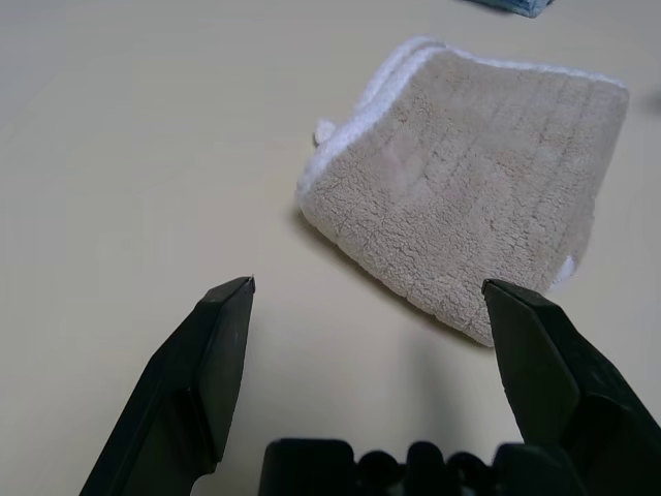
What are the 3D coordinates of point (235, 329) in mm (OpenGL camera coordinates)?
(-24, -20, -103)

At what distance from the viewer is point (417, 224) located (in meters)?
0.17

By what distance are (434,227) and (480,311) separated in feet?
0.13

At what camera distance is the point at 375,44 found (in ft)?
1.07

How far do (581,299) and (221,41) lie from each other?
314mm

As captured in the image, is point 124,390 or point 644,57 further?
point 644,57

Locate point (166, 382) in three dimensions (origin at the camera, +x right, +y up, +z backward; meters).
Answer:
(-0.030, -0.025, -0.075)

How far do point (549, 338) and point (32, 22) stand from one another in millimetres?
453

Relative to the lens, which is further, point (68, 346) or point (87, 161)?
point (87, 161)

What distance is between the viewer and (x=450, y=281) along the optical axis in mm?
162

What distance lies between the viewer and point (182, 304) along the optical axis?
17.7 centimetres

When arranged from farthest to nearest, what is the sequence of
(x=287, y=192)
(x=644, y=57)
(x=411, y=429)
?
(x=644, y=57)
(x=287, y=192)
(x=411, y=429)

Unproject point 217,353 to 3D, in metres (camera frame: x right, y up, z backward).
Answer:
(-0.024, -0.022, -0.086)

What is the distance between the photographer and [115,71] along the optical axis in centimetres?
29.6

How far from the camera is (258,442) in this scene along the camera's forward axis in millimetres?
143

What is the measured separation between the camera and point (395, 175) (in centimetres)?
17.9

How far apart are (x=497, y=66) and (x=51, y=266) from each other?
0.26m

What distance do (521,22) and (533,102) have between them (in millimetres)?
207

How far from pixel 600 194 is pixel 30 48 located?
422mm

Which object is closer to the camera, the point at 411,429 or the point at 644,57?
the point at 411,429

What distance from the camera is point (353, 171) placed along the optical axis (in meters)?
0.18

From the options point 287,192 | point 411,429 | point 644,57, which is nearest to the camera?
point 411,429

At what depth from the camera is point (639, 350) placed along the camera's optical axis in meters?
0.17
